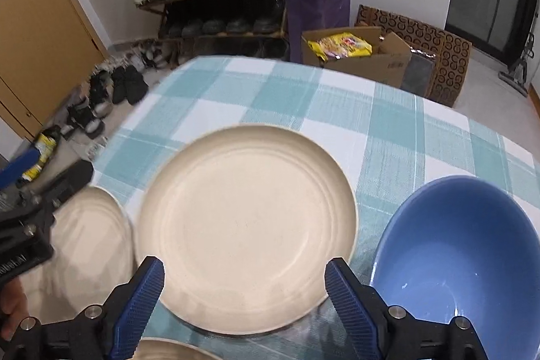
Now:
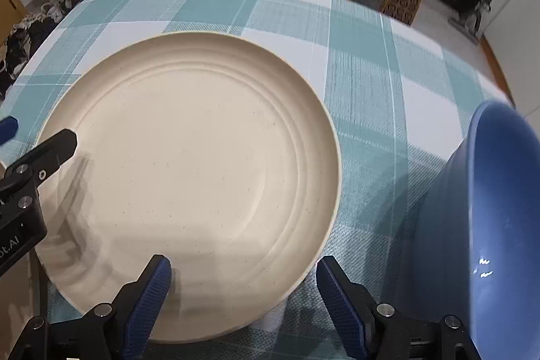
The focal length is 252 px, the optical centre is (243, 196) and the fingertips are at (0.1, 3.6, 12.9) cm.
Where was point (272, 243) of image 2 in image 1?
[306, 280]
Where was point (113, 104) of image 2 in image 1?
[206, 172]
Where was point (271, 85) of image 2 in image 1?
[319, 170]
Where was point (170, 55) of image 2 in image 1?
[248, 141]
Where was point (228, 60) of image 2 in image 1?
[289, 148]
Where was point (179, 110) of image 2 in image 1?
[255, 183]
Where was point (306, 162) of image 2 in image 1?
[337, 228]
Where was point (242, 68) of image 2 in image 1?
[299, 155]
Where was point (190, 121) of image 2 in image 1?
[262, 192]
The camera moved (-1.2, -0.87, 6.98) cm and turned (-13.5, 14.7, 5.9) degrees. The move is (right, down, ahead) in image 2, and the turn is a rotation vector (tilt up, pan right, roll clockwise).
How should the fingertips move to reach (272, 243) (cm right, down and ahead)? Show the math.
In image 1: (306, 280)
Lens distortion: too large to triangulate
Estimated depth ≈ 13.5 cm
Right of the camera = (x - centre x) · depth / focal length = (272 - 243) · 13.5 / 252 = 1.6 cm
Down from the camera = (y - centre y) · depth / focal length = (243 - 196) · 13.5 / 252 = 2.5 cm
Offset = (right, down, depth) - fingertips = (1.6, 2.5, 13.5) - (0.1, 3.6, 12.9) = (1.5, -1.1, 0.6) cm
Between the fingers? maybe
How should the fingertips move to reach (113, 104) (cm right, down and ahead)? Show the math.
In image 1: (206, 172)
Lens distortion: too large to triangulate
Estimated depth ≈ 15.7 cm
Right of the camera ≈ -9.5 cm
Down from the camera ≈ -6.7 cm
Offset = (right, down, depth) - fingertips = (-9.5, -6.7, 15.7) - (0.1, 3.6, 12.9) = (-9.6, -10.3, 2.8) cm
Between the fingers? no
